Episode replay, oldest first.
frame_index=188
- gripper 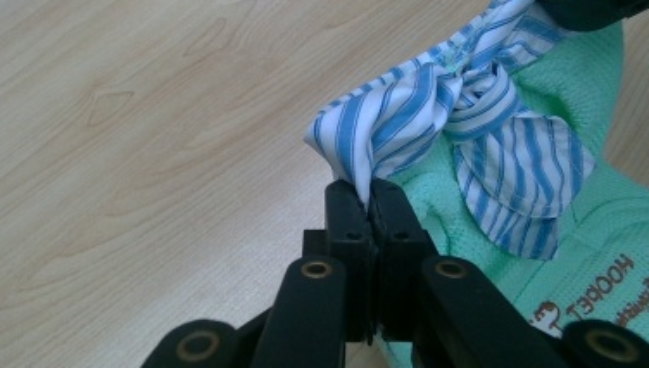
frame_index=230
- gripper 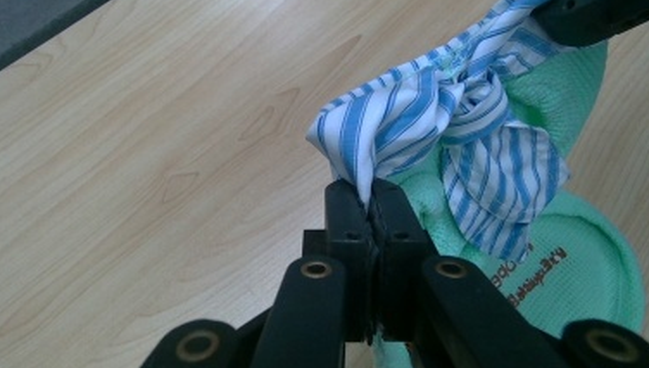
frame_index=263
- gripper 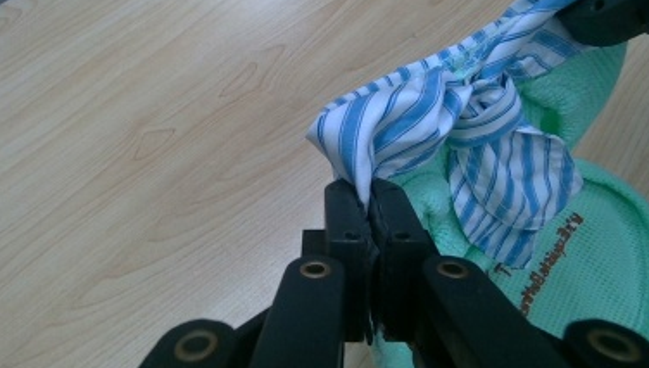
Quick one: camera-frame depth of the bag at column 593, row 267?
around 19.0 cm
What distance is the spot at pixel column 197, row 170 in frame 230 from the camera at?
around 25.8 cm
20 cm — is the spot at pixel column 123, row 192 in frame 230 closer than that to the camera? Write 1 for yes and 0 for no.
0
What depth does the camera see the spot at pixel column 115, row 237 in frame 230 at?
around 24.0 cm
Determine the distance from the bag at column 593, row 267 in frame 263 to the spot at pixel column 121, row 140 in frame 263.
around 27.8 cm
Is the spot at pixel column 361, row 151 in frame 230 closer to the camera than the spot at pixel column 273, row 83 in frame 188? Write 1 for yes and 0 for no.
1
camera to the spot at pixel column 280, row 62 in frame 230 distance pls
around 29.1 cm
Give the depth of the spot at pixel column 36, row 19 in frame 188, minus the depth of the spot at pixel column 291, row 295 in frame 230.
16.2 cm
